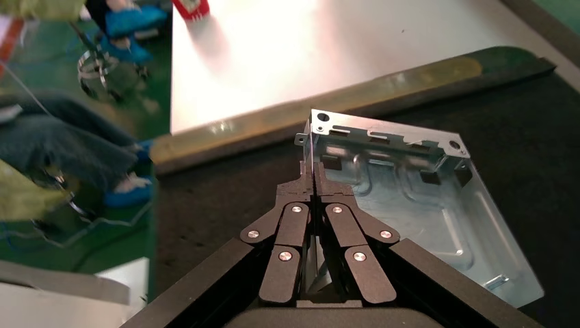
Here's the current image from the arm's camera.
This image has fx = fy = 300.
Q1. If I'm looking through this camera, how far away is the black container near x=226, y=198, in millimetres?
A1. 306 mm

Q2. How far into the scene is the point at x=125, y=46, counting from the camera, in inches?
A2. 64.9 in

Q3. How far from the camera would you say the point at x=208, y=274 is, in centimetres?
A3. 8.3 cm

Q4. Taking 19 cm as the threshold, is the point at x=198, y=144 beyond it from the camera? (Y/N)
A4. Y

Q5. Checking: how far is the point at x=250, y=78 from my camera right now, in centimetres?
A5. 49.0 cm

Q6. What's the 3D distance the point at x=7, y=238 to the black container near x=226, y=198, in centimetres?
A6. 169.7 cm

